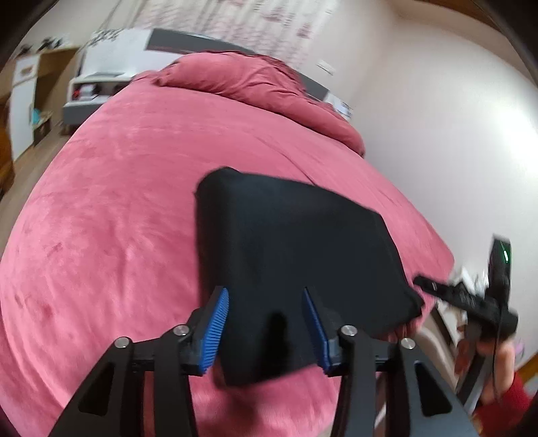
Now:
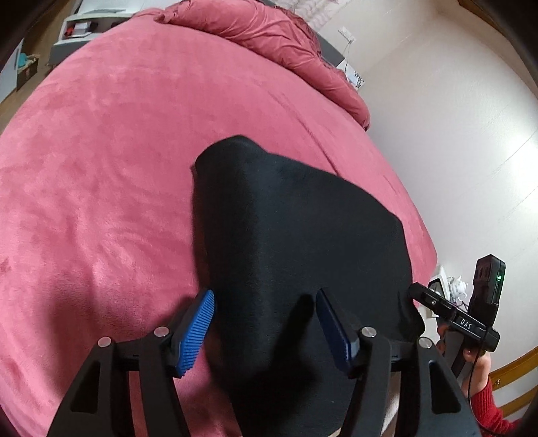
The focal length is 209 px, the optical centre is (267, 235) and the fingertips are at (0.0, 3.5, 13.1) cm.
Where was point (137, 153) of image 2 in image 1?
[155, 185]
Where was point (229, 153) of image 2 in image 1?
[215, 175]
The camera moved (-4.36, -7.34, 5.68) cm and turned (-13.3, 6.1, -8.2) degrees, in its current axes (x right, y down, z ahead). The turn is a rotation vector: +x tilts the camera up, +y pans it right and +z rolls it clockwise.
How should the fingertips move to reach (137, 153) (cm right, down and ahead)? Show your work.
Same point in image 1: (155, 185)
Lens distortion: too large to triangulate
Depth by eye ≈ 17.0 cm
Right of the camera ≈ -13.1 cm
Down from the camera ≈ -8.3 cm
Offset = (right, down, depth) - fingertips = (-13.1, -8.3, 17.0) - (0.0, 3.5, 13.1) = (-13.1, -11.8, 3.9) cm
Between the fingers? no
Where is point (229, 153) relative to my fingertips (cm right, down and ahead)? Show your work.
Same point in image 1: (215, 175)
Lens distortion: small
With the camera's turn undone = (215, 175) rotated by (13.3, -6.1, 8.2) degrees = (198, 105)
Shift in y = 105 - 153 = -48 px
Pixels from centre = 105 - 235 = -130 px
Depth = (focal length * move down - pixels from centre * move ahead) / shift = (209 * (-7.34) - (-130) * 5.68) / (-48) = (-1534.06 - (-738.4)) / (-48) = -795.66 / (-48) = 16.6 cm
Right of the camera ≈ -3.2 cm
Down from the camera ≈ -6.9 cm
Offset = (right, down, depth) - fingertips = (-3.2, -6.9, 16.6) - (0.0, 3.5, 13.1) = (-3.2, -10.4, 3.5) cm
Between the fingers? no
